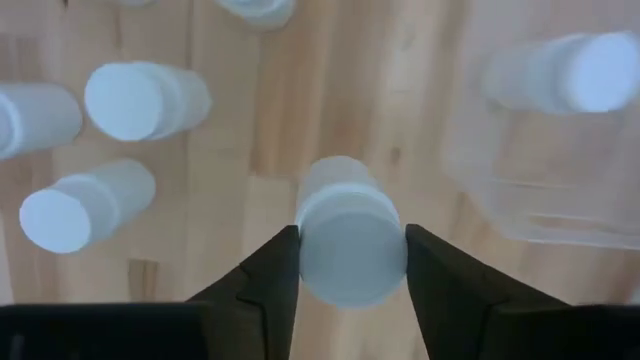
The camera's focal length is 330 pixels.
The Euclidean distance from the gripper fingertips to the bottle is 1.1 centimeters.
